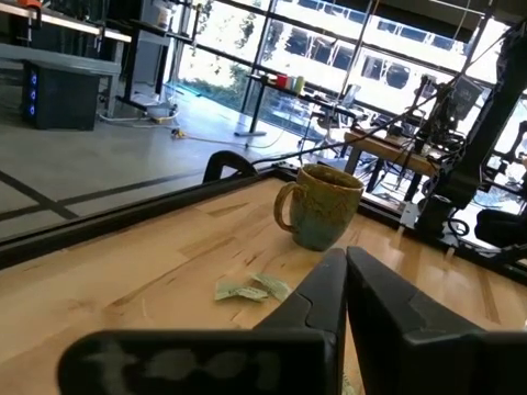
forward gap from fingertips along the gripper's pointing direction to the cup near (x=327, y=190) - 0.37 m
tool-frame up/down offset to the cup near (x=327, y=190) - 0.10 m down
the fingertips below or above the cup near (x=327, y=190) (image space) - below
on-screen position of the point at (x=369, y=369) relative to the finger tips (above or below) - below
